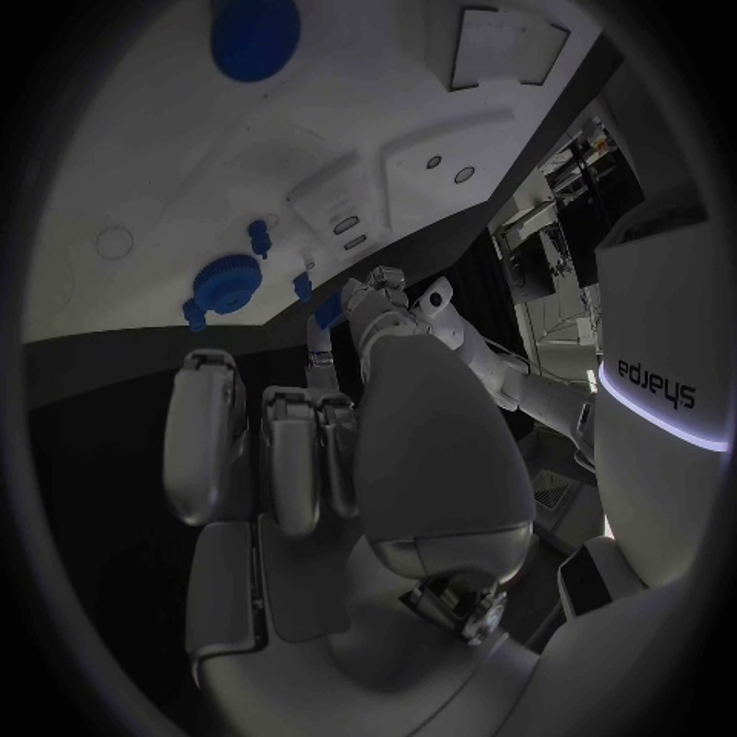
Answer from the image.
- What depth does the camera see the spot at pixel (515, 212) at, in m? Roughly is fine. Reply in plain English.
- The distance from the camera to the spot at pixel (515, 212) is 0.97 m.
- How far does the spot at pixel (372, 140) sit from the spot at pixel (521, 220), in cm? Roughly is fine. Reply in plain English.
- The spot at pixel (521, 220) and the spot at pixel (372, 140) are 161 cm apart.
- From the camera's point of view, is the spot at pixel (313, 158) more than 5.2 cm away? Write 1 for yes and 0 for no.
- 1
